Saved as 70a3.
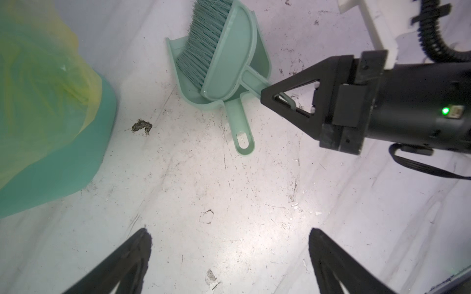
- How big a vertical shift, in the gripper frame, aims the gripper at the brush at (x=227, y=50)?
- up 93 millimetres
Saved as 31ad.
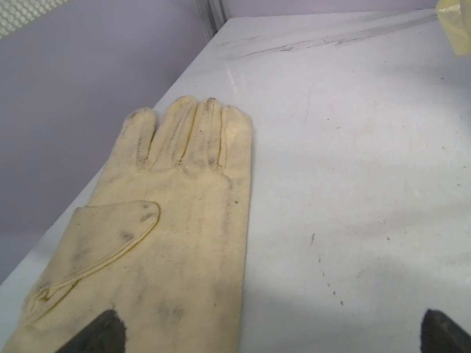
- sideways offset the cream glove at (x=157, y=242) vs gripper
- left 76 millimetres
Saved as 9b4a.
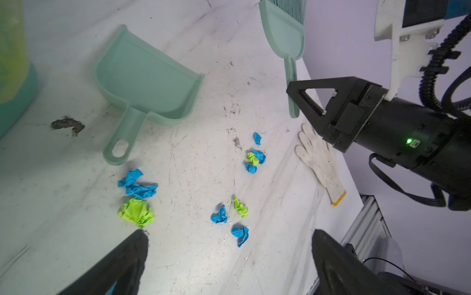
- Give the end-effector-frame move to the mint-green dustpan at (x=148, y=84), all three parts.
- left 134 millimetres, up 49 millimetres, forward 229 millimetres
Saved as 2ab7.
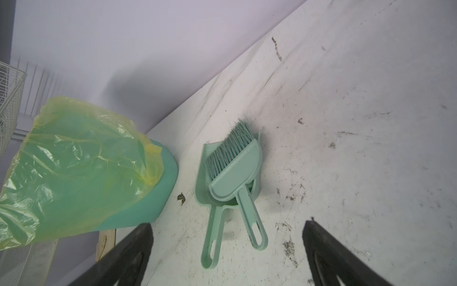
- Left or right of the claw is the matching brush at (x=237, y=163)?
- right
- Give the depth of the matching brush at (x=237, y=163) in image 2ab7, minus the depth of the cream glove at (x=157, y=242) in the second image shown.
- 80 millimetres
